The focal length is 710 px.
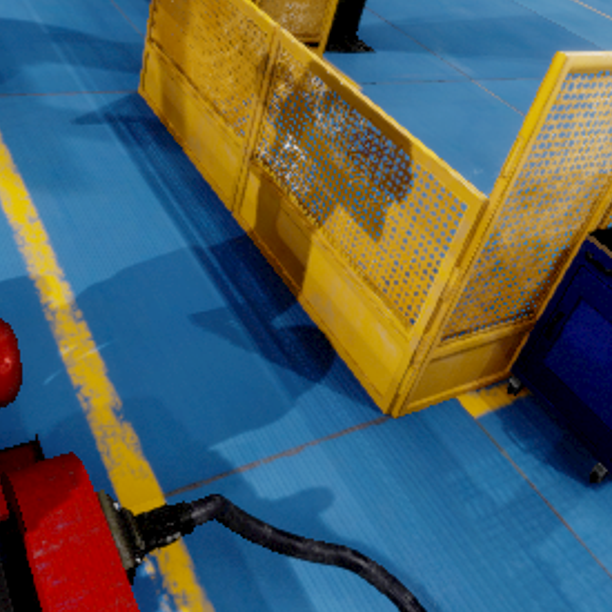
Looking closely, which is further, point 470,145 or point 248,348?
point 470,145

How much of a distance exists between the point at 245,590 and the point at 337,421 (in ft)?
3.61

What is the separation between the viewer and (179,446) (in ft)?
12.3

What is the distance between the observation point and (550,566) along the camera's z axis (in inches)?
150

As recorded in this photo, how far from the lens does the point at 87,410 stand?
3740 mm

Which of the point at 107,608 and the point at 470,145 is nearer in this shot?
the point at 107,608

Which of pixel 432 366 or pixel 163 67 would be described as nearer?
pixel 432 366

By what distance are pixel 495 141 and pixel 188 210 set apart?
3.89 meters

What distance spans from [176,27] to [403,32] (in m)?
5.04

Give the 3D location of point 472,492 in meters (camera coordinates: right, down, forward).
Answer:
(0.87, 0.95, 4.02)

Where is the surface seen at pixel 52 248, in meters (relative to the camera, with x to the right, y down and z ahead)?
(-1.65, -0.40, 4.55)

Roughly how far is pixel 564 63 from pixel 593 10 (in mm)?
12721

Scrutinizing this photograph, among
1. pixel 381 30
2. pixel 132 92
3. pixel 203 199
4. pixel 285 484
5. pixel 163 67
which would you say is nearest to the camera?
pixel 285 484

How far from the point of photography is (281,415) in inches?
160

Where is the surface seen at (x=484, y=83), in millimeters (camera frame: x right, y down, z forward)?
(2272, -2882, 8865)

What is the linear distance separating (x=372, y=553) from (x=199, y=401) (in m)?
1.16

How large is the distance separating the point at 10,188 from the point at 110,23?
346 centimetres

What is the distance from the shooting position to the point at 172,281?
4.62 meters

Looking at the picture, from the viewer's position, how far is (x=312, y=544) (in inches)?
132

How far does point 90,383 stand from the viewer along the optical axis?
12.7 ft

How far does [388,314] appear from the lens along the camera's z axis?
13.4ft

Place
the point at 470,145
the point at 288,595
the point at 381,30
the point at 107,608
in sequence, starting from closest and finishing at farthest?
the point at 107,608 → the point at 288,595 → the point at 470,145 → the point at 381,30

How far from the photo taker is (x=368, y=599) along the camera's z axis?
11.2 ft
